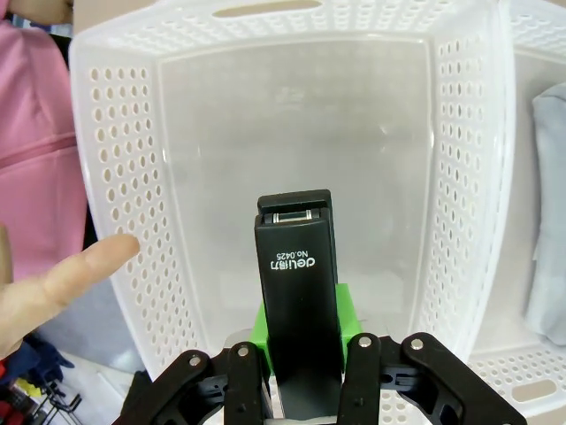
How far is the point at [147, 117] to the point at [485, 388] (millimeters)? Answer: Around 228mm.
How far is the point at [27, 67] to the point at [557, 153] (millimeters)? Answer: Around 480mm.
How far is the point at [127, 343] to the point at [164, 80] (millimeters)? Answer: Around 1918mm.
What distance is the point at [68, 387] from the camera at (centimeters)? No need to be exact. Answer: Roughly 216cm.
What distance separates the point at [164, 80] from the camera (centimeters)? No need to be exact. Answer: Somewhere near 20cm.
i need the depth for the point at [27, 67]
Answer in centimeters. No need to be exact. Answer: Its depth is about 23cm.
